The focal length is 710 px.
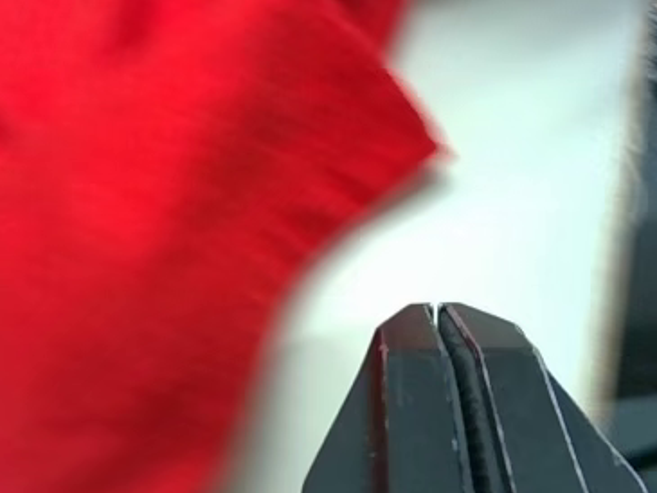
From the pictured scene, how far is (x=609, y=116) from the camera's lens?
203mm

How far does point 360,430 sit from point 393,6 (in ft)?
0.57

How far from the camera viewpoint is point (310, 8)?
7.15 inches

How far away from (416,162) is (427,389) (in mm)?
112

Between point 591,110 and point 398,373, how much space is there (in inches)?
6.26

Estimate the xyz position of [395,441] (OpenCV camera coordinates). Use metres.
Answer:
(0.006, 0.018, 0.064)

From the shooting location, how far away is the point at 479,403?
6.8 cm

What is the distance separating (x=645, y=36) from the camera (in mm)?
229

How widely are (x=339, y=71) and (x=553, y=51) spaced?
0.08 m

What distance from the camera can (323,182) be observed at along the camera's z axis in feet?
0.54

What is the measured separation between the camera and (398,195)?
17.7 centimetres

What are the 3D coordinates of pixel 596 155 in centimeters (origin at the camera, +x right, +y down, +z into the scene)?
(7.4, -2.5, 19.3)

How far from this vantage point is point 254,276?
0.14m

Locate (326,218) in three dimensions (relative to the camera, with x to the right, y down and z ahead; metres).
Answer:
(0.000, -0.006, 0.162)

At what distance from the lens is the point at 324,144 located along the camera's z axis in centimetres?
16.7

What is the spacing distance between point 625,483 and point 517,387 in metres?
0.01

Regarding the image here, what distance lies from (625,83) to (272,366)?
14.3 cm

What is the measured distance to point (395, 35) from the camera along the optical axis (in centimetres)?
21.6
